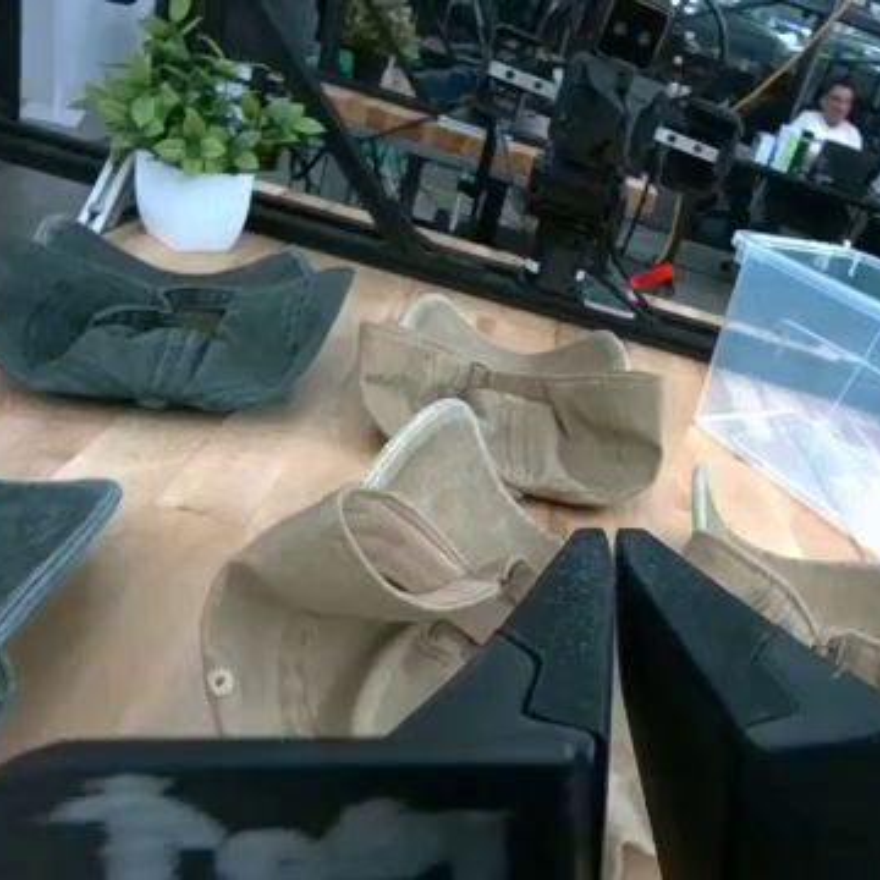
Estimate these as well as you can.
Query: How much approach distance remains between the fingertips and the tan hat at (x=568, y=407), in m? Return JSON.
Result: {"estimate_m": 0.405}
